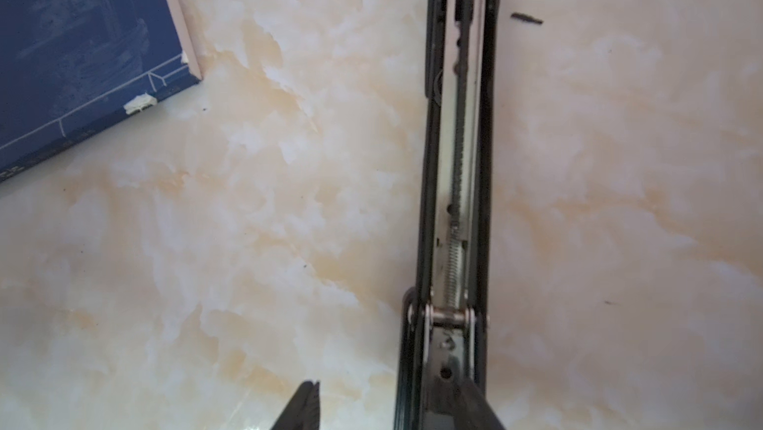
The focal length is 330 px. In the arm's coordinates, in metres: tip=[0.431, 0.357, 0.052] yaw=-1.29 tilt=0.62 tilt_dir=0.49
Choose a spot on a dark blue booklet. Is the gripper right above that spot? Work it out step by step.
Dark blue booklet: pixel (41, 56)
Going straight down, the gripper lands at: (395, 358)
Gap right in the picture ≈ -0.167 m
Gap up in the picture ≈ 0.128 m
Picture right, in the arm's axes = (cos(yaw), sin(yaw)) = (cos(-1.29), sin(-1.29)) = (0.277, -0.961)
Picture up, in the arm's axes = (-sin(yaw), cos(yaw)) = (0.961, 0.277)
Move = gap right * picture right + gap up * picture up = -0.167 * (0.277, -0.961) + 0.128 * (0.961, 0.277) = (0.077, 0.196) m
Target = tip + move = (0.431, 0.357) + (0.077, 0.196) = (0.508, 0.553) m
Length of the move = sqrt(0.077^2 + 0.196^2) = 0.211 m
Lined up (within 0.02 m)? 0.211 >= 0.02, so no
